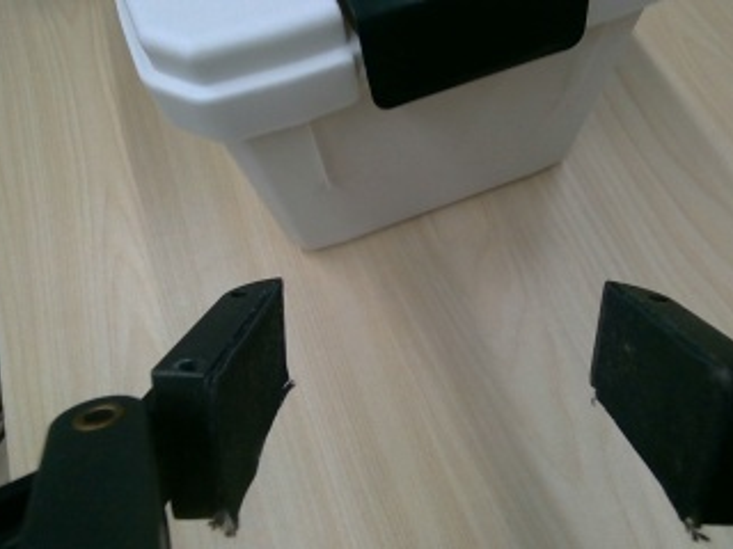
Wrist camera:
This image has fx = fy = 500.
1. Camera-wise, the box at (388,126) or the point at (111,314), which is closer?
The box at (388,126)
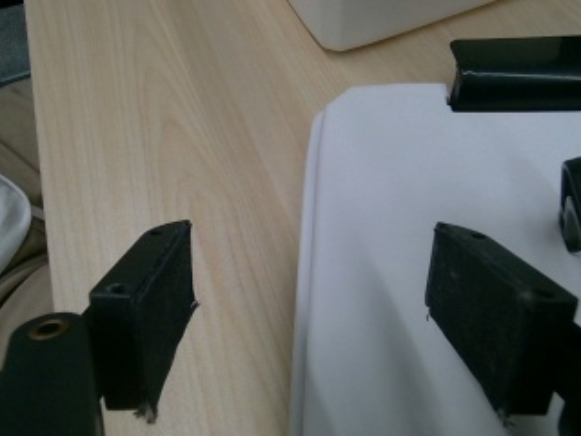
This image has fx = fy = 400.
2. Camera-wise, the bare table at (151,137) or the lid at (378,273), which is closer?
The lid
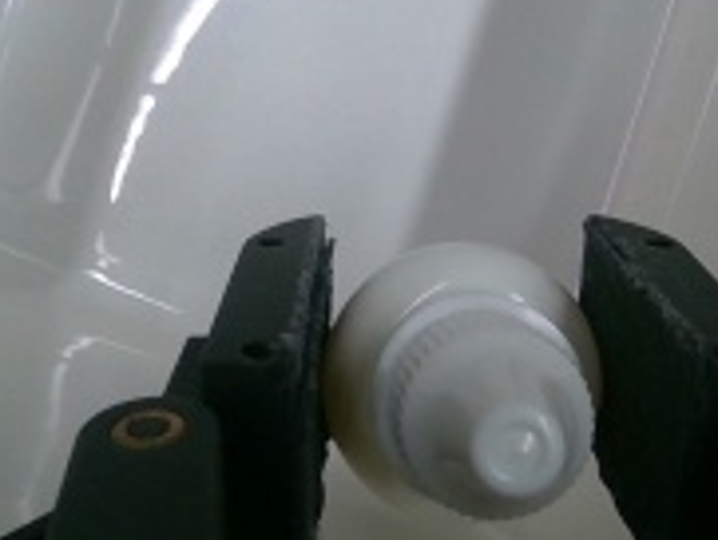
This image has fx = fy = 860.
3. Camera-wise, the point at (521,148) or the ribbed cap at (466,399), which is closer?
The ribbed cap at (466,399)
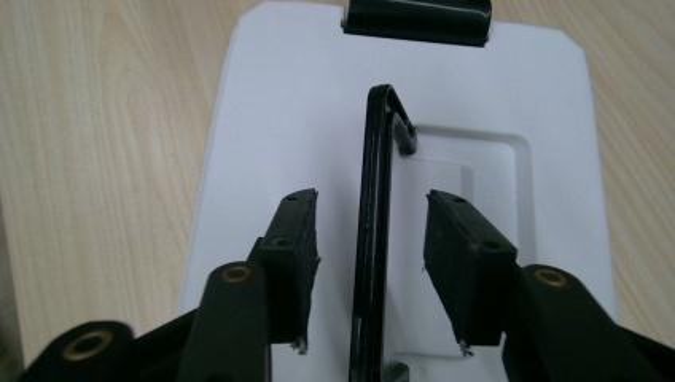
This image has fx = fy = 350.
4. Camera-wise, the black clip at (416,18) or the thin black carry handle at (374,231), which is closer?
The thin black carry handle
